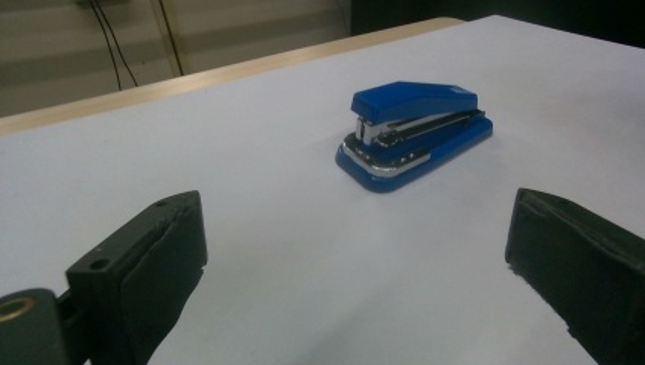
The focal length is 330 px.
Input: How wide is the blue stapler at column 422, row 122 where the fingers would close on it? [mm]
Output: about 68 mm
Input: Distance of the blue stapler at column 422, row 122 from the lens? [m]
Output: about 0.241 m
